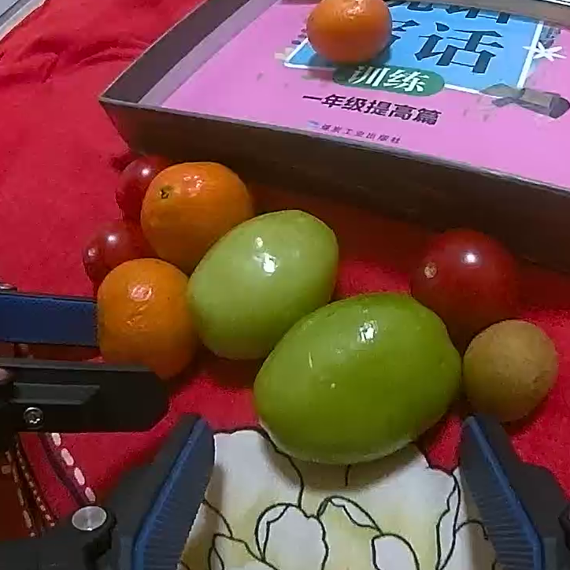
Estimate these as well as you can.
Check whether the green fruit near 364,375 measures more than 3 cm from side to side.
=> Yes.
Need the farther of the orange near 194,204 and the green fruit near 364,375 from the camera.
=> The orange.
What distance separates the orange near 194,204 from the green fruit near 364,375? Round it.
=> 8 cm.
